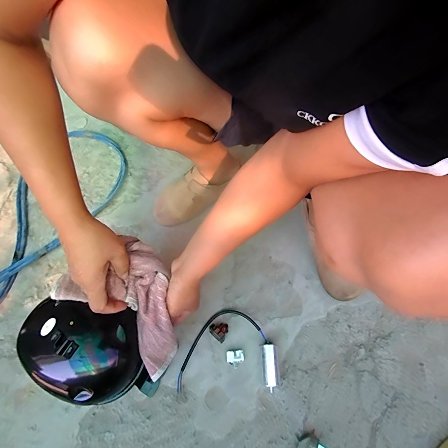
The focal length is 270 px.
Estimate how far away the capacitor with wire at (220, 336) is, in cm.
50.5
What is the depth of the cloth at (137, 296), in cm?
40.9
